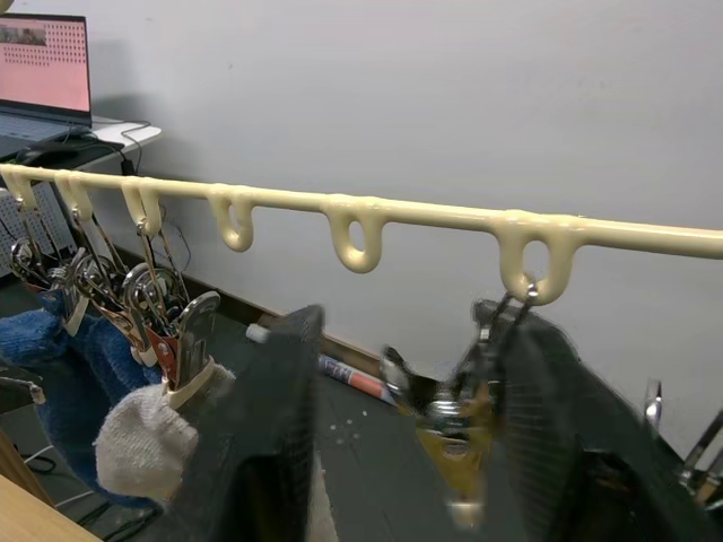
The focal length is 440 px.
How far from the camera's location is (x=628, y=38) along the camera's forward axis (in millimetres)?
598

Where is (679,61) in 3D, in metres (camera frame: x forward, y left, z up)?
(0.584, -0.427, 0.274)

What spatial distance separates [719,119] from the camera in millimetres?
591

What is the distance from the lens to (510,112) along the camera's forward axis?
70.9 centimetres

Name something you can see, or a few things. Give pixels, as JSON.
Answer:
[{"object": "free clip", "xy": [458, 424]}]

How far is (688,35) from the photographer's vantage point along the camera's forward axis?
1.861 feet

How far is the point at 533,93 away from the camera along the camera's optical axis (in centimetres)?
68.1

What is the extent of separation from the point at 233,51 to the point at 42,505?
85.8cm

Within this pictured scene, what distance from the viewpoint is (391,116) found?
803 mm

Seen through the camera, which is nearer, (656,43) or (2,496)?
(2,496)

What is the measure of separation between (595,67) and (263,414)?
2.410 feet

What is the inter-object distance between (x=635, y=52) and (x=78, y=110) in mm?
1084

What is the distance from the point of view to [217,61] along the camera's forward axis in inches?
36.37

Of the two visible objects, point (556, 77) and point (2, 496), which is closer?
point (2, 496)

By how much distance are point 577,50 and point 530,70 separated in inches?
2.69

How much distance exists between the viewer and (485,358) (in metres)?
0.101

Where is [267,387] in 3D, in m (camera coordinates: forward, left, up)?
(0.071, 0.015, -0.020)
